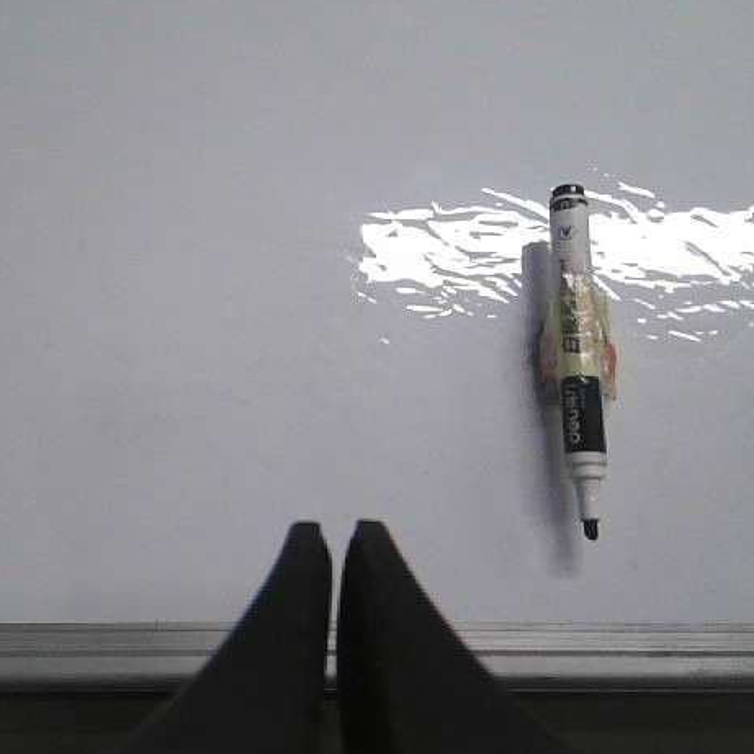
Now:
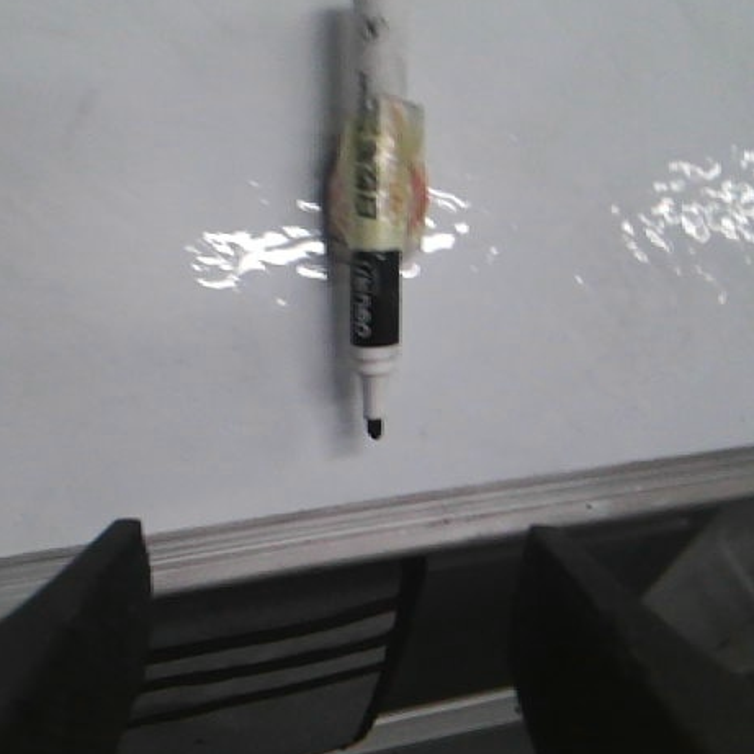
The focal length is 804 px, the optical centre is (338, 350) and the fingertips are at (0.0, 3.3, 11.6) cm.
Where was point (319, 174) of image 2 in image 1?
[531, 345]
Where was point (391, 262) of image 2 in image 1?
[593, 386]
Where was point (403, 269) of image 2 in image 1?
[603, 397]
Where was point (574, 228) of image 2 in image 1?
[743, 401]
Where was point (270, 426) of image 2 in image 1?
[499, 536]
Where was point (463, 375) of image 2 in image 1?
[664, 515]
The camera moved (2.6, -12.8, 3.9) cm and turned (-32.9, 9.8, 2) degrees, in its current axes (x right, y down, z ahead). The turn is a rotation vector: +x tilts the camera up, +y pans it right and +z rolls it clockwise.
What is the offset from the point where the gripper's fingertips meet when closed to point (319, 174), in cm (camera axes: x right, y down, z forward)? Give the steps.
Match in image 1: (531, 345)
Lens distortion: small
Corrected for the turn = (531, 345) rotated by (32.9, -9.8, -2) degrees = (400, -176)
Shift in y = -176 - 174 = -350 px
Pixels from centre = -176 - 350 = -526 px
Depth = (focal length · move down - pixels from centre · move ahead) / shift = (804 · (-12.8) - (-526) · 3.9) / (-350) = (-10291.2 - (-2051.4)) / (-350) = -8239.8 / (-350) = 23.5 cm
Right of the camera = (x - centre x) · depth / focal length = (319 - 338) · 23.5 / 804 = -0.6 cm
Down from the camera = (y - centre y) · depth / focal length = (174 - 350) · 23.5 / 804 = -5.1 cm
From the fingertips = (right, down, depth) - fingertips = (-0.6, -5.1, 23.5) - (0.0, 3.3, 11.6) = (-0.6, -8.4, 11.9) cm
Between the fingers? no
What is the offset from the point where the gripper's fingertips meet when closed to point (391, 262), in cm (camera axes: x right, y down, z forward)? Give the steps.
Match in image 1: (593, 386)
Lens distortion: small
Corrected for the turn = (593, 386) rotated by (32.9, -9.8, -2) degrees = (464, -120)
Shift in y = -120 - 262 = -382 px
Pixels from centre = -120 - 350 = -470 px
Depth = (focal length · move down - pixels from centre · move ahead) / shift = (804 · (-12.8) - (-470) · 3.9) / (-382) = (-10291.2 - (-1833)) / (-382) = -8458.2 / (-382) = 22.1 cm
Right of the camera = (x - centre x) · depth / focal length = (391 - 338) · 22.1 / 804 = 1.5 cm
Down from the camera = (y - centre y) · depth / focal length = (262 - 350) · 22.1 / 804 = -2.4 cm
From the fingertips = (right, down, depth) - fingertips = (1.5, -2.4, 22.1) - (0.0, 3.3, 11.6) = (1.5, -5.7, 10.5) cm
Between the fingers? no
